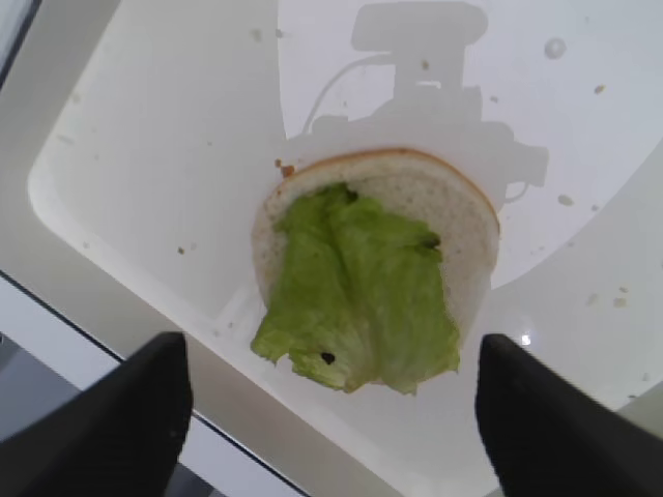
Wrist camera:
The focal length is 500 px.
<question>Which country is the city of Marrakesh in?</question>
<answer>Morocco</answer>
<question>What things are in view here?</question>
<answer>A round piece of bun, some green leaf on top, a pale tray with crumbs and spots, and two dark gripper fingers.</answer>
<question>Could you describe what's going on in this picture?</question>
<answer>Looking down from above, there's a piece of green lettuce resting on a round slice of bun on a pale, shiny surface. Crumbs and small spots are scattered around it, and a shadow falls across the surface. Two dark, blurry gripper fingers poke in at the bottom corners.</answer>
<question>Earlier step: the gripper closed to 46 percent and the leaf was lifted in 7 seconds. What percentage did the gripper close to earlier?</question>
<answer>46 percent</answer>
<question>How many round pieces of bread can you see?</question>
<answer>Just one.</answer>
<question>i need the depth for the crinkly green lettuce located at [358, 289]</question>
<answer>0.166m</answer>
